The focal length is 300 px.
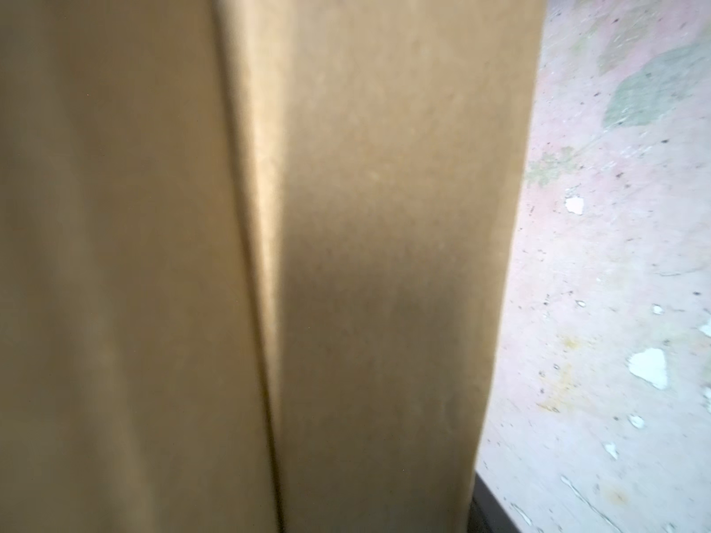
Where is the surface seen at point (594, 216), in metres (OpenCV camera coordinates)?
(0.153, -0.029, 0.185)

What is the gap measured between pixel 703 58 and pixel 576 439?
215 millimetres

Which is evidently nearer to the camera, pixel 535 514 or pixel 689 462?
pixel 689 462

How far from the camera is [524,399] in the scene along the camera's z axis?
20.9 cm

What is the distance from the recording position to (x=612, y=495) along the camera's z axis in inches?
6.63

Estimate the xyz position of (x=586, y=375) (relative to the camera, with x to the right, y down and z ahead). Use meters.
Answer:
(0.152, 0.067, 0.182)

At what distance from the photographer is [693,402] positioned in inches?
5.81

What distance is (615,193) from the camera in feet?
0.585

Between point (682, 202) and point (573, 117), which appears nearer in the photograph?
point (682, 202)

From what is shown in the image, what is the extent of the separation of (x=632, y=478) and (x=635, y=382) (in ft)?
0.179

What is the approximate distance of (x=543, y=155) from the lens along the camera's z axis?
0.686ft

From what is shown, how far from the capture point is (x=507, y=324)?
8.68 inches

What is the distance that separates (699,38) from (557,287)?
13.8 cm

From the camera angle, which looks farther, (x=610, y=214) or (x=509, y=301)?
(x=509, y=301)

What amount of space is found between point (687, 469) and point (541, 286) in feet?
0.390

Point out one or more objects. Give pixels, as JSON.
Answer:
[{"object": "box", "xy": [371, 277]}]

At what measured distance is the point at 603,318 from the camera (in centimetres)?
17.8

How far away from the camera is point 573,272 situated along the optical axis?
7.54 inches
